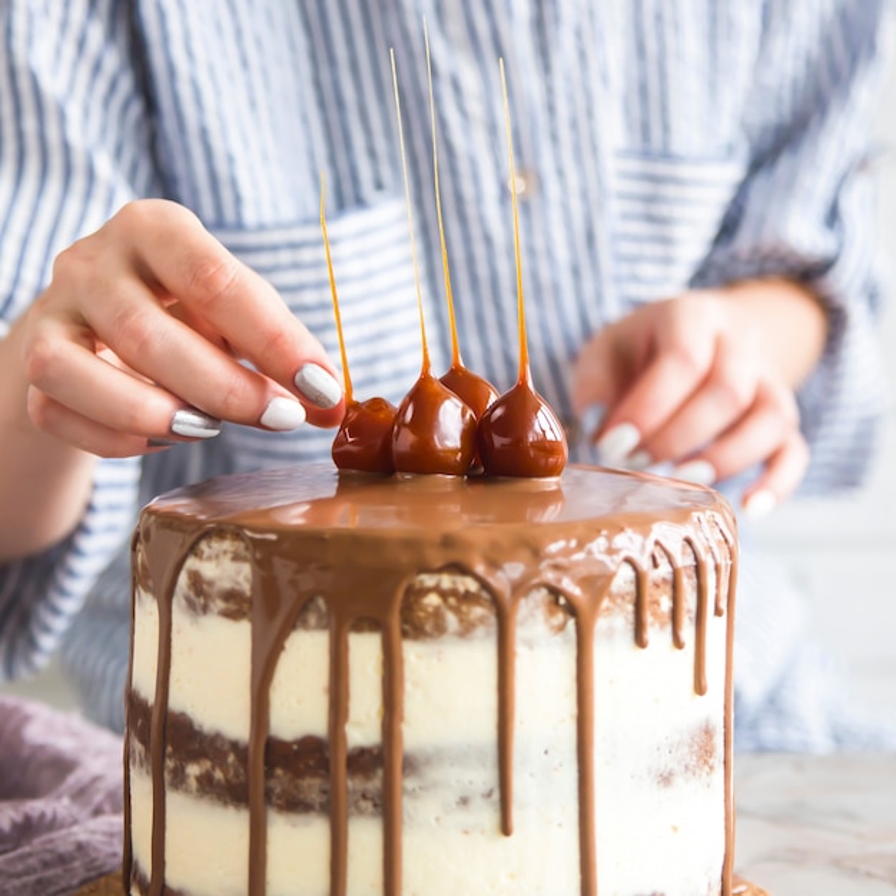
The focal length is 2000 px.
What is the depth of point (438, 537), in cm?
44.5
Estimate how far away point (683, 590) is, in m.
0.470
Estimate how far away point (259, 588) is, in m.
0.454
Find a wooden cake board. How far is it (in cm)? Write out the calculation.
Position in the image: (115, 889)
Edges: (75, 895), (767, 895)
Size in the image = 767 − 75 = 692 px
Physical size ≈ 18.0 cm
Depth = focal length × physical size ÷ size in the image = 2000 × 18.0 ÷ 692 = 52.0 cm
